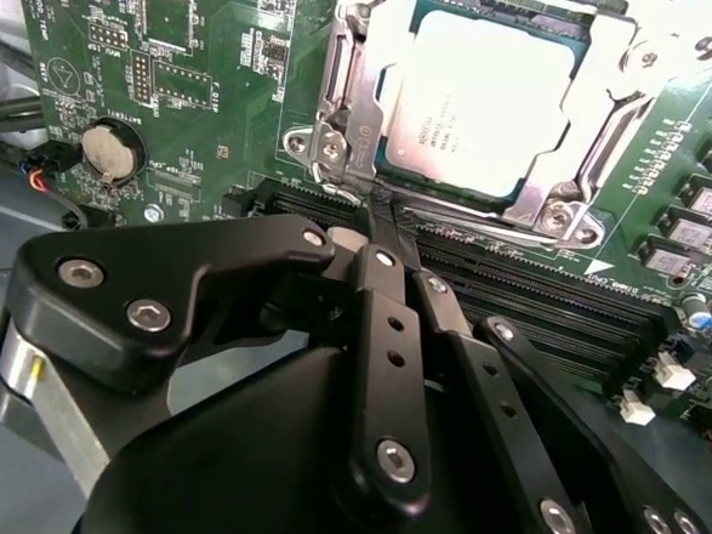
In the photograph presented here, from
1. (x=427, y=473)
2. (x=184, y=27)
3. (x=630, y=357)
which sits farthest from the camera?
(x=630, y=357)

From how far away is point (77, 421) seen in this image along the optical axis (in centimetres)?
6.5

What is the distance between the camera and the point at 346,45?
0.126m

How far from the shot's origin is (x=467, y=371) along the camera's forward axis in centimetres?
9.0

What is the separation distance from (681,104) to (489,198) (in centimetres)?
5.2

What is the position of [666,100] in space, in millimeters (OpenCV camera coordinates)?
(78, -42, 121)

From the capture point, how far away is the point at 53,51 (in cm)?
15.4

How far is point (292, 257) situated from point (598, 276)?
0.347ft

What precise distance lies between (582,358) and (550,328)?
1.7 centimetres

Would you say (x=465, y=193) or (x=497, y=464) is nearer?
(x=497, y=464)

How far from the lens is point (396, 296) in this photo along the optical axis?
0.105m

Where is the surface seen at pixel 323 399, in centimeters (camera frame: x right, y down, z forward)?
(-0.5, 2.1, 7.7)

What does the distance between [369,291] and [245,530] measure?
5.2 cm

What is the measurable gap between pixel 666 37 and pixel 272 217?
0.100 meters

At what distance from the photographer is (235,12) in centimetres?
13.3

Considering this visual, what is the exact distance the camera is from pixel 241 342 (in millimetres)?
105

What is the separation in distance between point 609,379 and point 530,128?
0.099 metres

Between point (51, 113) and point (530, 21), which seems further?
point (51, 113)

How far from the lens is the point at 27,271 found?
0.218 ft

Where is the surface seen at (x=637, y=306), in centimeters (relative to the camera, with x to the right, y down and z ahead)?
(9.0, 1.3, 15.5)

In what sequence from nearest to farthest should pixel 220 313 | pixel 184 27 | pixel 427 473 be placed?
1. pixel 427 473
2. pixel 220 313
3. pixel 184 27

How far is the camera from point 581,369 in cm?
17.6
